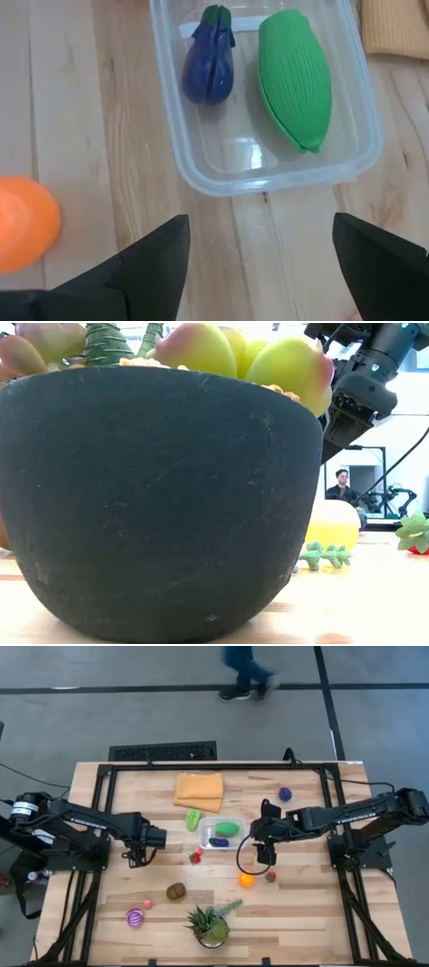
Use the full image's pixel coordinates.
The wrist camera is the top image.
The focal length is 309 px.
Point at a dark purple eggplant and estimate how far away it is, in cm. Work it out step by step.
Location: (209, 66)
Opposite edges: (188, 54), (231, 56)
Apparent size = sqrt((231 - 188)**2 + (56 - 54)**2) = 43 px
True size ~ 2.8 cm
Depth = focal length * true size / apparent size = 309 * 2.8 / 43 = 20.1 cm
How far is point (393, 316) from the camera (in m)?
0.073
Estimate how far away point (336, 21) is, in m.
0.198
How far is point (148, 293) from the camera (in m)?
0.068
